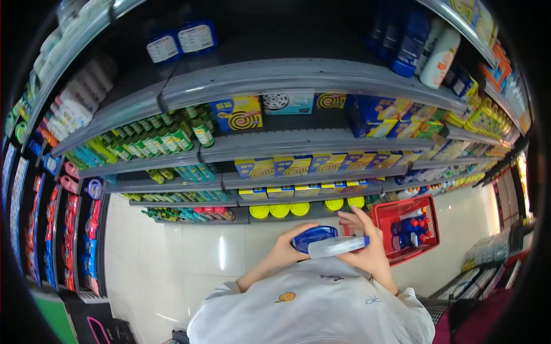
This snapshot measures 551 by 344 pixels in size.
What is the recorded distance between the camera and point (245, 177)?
0.697 metres

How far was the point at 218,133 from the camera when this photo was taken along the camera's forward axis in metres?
0.521

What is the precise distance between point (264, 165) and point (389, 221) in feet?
2.757

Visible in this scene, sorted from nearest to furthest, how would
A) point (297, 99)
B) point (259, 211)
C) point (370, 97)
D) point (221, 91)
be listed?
point (221, 91), point (370, 97), point (297, 99), point (259, 211)

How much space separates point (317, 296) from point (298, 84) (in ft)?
1.237

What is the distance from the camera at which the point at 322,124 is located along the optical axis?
1.746 feet

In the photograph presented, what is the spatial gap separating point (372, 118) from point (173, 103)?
0.479 meters

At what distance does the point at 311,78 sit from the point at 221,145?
1.089 feet

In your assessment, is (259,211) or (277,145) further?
(259,211)

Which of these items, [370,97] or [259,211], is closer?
[370,97]

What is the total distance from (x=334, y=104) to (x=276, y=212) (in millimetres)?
840

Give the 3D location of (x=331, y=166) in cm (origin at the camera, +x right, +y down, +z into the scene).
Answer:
(24.1, -2.2, 66.6)

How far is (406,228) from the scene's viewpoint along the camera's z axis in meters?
0.750

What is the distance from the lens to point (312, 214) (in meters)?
1.305

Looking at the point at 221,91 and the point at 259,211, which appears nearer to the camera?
the point at 221,91

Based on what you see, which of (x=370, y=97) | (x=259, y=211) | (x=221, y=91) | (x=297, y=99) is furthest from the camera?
(x=259, y=211)

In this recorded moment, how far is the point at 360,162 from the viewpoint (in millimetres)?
646

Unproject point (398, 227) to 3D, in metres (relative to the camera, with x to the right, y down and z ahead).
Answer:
(0.745, 0.320, 0.795)

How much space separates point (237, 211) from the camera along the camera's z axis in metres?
1.272

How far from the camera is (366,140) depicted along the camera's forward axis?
0.505 metres

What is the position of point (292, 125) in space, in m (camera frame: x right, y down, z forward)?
(0.069, -0.145, 0.533)

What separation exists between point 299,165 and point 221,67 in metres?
0.432

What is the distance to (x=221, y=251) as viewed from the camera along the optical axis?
3.484 metres
